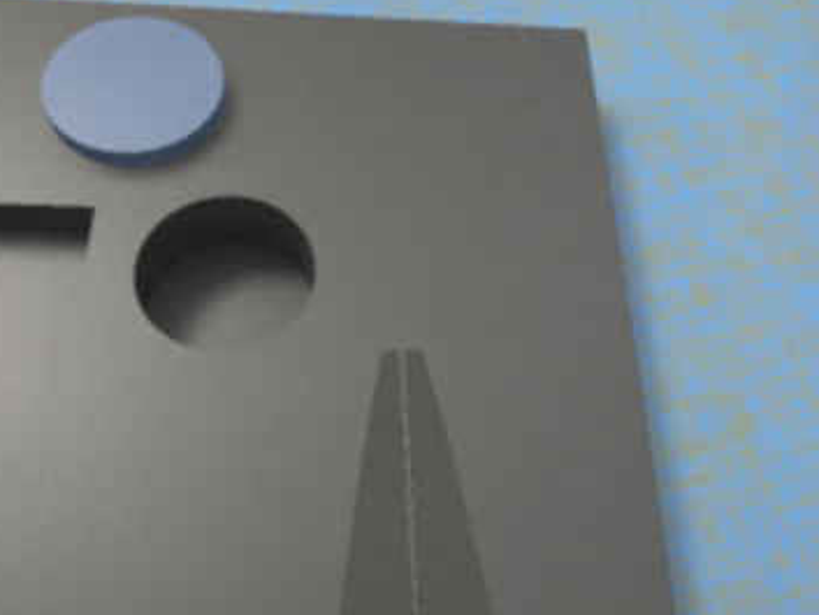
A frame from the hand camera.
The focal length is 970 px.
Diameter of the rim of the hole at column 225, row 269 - 4 cm
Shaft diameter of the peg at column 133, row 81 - 5 cm
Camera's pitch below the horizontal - 62 deg
